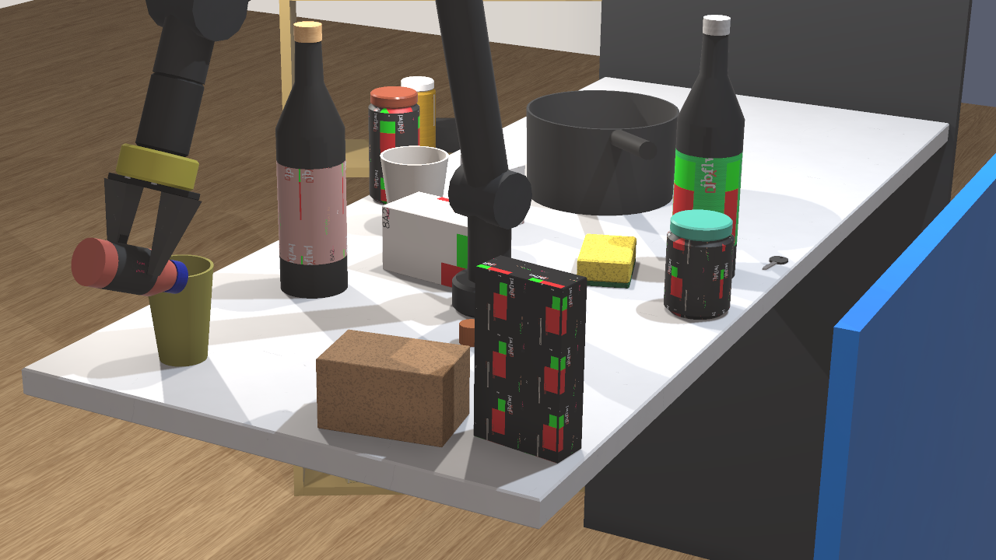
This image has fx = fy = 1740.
i need the depth for point (608, 189)
~2.21 meters

i need the depth for the cup at (184, 315)
~1.73 meters

i need the depth for the box at (393, 387)
~1.58 meters

i need the depth for the bottle at (311, 179)
~1.89 meters

i need the depth for point (939, 68)
~2.65 meters

i need the depth for point (240, 263)
~2.04 meters

